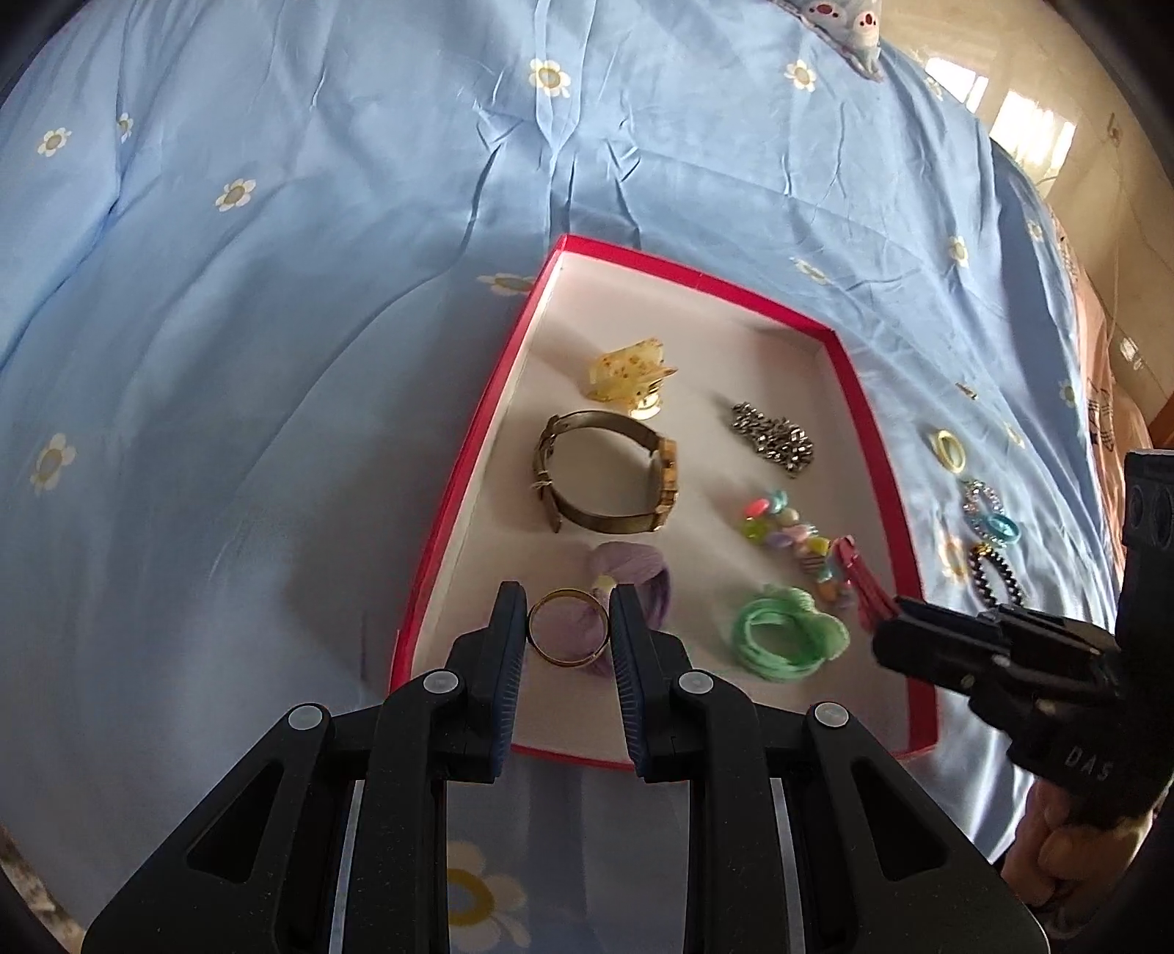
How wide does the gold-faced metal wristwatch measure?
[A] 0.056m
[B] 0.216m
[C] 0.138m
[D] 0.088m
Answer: [A]
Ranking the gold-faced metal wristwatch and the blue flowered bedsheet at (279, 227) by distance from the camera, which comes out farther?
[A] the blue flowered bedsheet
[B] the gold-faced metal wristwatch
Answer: [A]
